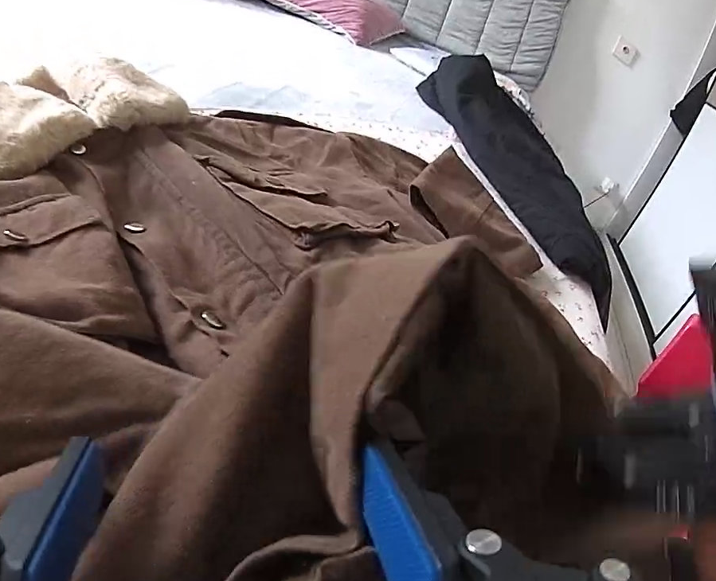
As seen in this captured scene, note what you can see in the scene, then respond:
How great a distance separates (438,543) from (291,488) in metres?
0.062

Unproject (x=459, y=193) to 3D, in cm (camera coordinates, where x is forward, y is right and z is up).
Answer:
(53.7, 11.7, 10.8)

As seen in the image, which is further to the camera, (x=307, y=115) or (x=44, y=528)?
(x=307, y=115)

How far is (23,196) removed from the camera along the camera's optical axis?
27.5cm

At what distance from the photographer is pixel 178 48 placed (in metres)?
0.721

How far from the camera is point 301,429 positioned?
0.133 metres

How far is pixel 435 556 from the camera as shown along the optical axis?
0.252ft

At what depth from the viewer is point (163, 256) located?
0.957ft

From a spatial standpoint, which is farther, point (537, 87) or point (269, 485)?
point (537, 87)

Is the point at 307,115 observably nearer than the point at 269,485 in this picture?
No

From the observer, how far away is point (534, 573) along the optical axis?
7.5cm

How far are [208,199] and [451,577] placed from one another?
0.314 meters

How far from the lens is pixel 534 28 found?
149.4 centimetres

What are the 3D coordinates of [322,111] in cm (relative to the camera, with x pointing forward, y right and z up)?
(68.9, -4.2, 26.3)

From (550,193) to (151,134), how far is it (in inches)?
22.43

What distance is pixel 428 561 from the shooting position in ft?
0.250

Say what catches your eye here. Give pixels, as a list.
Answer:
- brown coat (56, 318)

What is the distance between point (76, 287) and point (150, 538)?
16.0cm
